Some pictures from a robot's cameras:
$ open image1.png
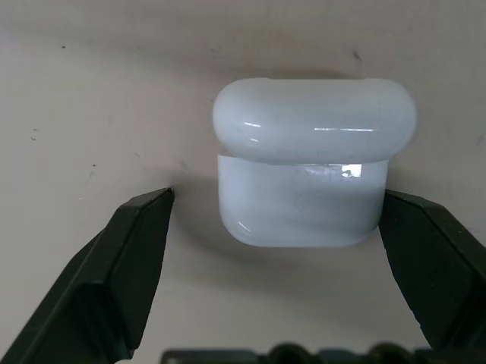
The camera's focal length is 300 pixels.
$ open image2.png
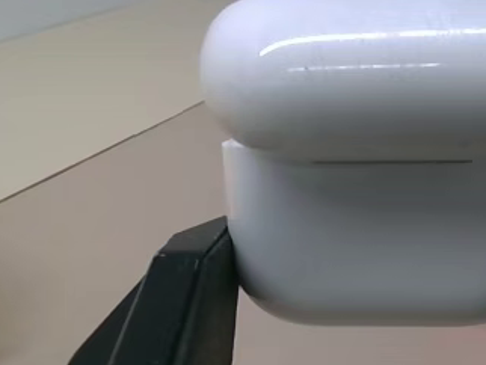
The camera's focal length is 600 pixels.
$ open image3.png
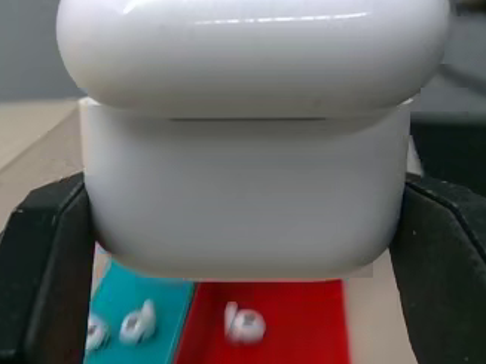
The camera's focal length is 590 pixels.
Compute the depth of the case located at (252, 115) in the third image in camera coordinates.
~3.1 inches
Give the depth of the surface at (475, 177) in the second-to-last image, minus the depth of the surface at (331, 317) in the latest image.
-8.4 inches
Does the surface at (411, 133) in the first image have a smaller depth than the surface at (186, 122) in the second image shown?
yes
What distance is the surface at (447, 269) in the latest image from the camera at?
~3.1 inches
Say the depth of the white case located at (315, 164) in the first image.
~2.9 inches
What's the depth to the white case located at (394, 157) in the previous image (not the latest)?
~2.9 inches
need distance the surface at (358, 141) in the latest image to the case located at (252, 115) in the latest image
~0.7 inches
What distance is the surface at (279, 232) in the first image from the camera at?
~3.4 inches
